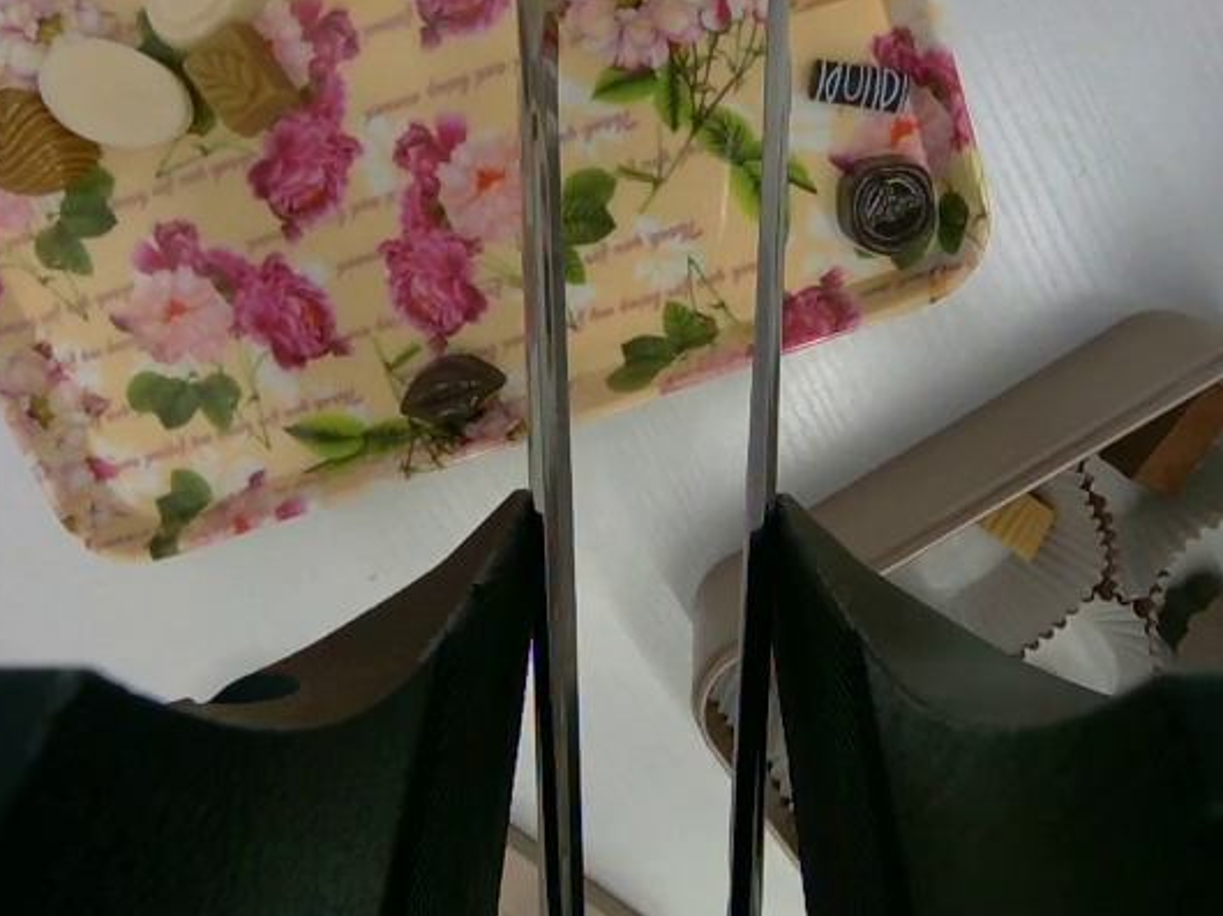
Wiping the photo from its left edge toward its right edge, which gets reached sooner, the tan chocolate at (x=236, y=74) or the brown block at (x=1168, y=446)? Answer: the tan chocolate
If this photo were flipped upside down, would the brown block at (x=1168, y=446) appear above the round brown chocolate at (x=887, y=192)? Answer: yes
Moving rightward in the image from the round brown chocolate at (x=887, y=192), is the gripper heading toward or away from the brown block at (x=1168, y=446)? Answer: toward
If x runs from the photo's left edge rightward, is the tan chocolate at (x=236, y=74)'s x minus the round brown chocolate at (x=887, y=192)'s x negative? Answer: yes
